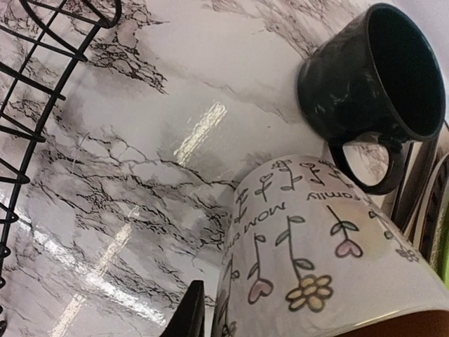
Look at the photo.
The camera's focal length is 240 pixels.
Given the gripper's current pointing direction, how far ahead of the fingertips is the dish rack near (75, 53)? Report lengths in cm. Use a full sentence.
The along-axis distance from the fingertips to the dish rack near (75, 53) works out to 9.3 centimetres.
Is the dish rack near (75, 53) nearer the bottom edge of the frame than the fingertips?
No.
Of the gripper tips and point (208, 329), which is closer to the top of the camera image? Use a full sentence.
The gripper tips are nearer the top of the camera image than point (208, 329).
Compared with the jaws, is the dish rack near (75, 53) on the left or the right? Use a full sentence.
To reach the dish rack near (75, 53), the hand has to go left.
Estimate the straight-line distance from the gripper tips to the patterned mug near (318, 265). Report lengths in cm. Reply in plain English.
Straight-line range from the fingertips to the patterned mug near (318, 265): 4.4 centimetres.
